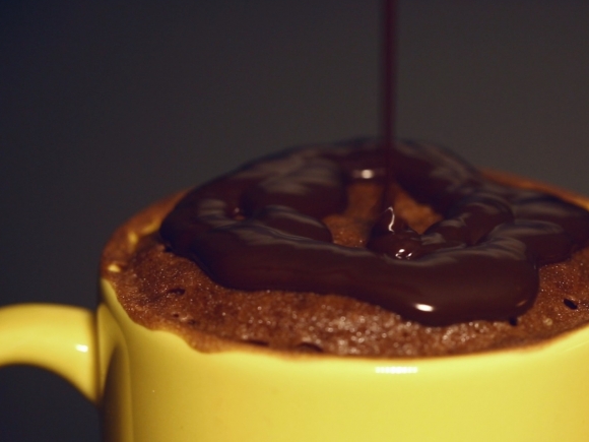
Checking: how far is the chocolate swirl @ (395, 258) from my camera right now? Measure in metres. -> Around 0.224 metres.
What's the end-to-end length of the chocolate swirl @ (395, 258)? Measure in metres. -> It's about 0.061 metres long.
